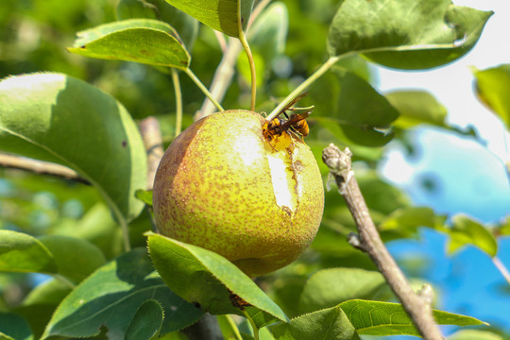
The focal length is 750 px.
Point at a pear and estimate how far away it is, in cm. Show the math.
Location: (240, 191)
Edges: (162, 157), (317, 225)
Span in the image = √((317 − 162)² + (225 − 157)²) = 169 px
Actual span ≈ 7.2 cm
Distance from the camera = focal length × actual span ÷ span in the image = 750 × 7.2 ÷ 169 = 32.0 cm
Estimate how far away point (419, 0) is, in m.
0.400
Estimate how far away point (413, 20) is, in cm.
40.2
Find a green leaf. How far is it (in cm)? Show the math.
Location: (394, 318)
Edges: (345, 313), (483, 322)
Span in the image = √((483 − 345)² + (322 − 313)²) = 138 px
Actual span ≈ 6.1 cm
Distance from the camera = focal length × actual span ÷ span in the image = 750 × 6.1 ÷ 138 = 33.2 cm
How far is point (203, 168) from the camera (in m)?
0.316
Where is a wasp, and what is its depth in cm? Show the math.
Location: (290, 121)
Edges: (266, 138), (313, 106)
Span in the image = √((313 − 266)² + (138 − 106)²) = 57 px
Actual span ≈ 2.5 cm
Distance from the camera = focal length × actual span ÷ span in the image = 750 × 2.5 ÷ 57 = 32.9 cm
